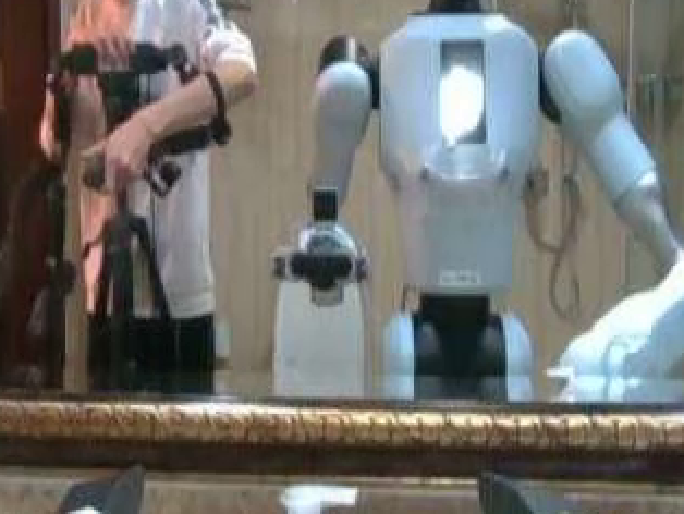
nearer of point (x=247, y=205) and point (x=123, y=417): point (x=123, y=417)
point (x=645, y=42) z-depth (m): 2.272
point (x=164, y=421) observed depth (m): 0.561
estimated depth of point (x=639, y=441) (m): 0.580
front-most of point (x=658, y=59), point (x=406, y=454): point (x=406, y=454)
